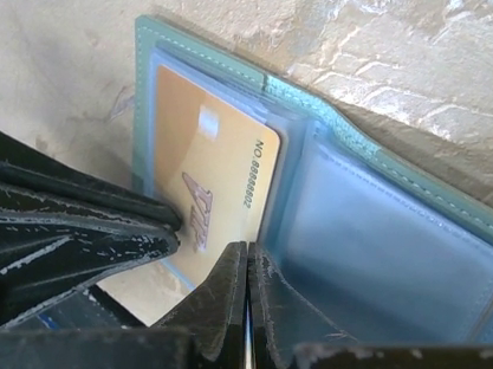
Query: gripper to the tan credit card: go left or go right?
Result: left
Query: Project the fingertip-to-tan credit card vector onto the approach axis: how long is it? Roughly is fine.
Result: about 29 millimeters
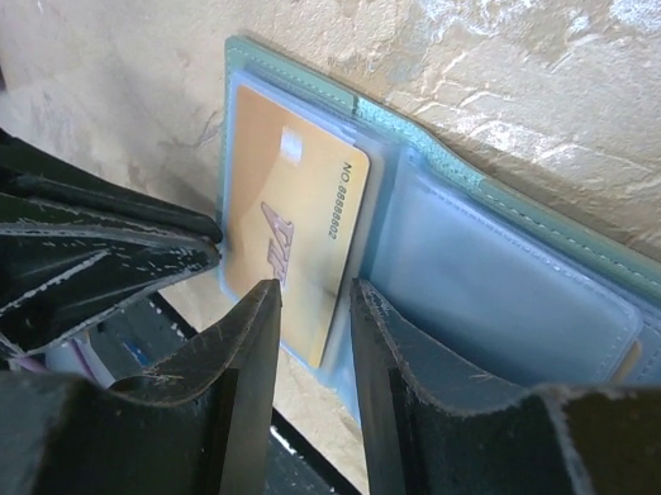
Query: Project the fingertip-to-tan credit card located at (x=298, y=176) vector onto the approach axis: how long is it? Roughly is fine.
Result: about 25 millimeters
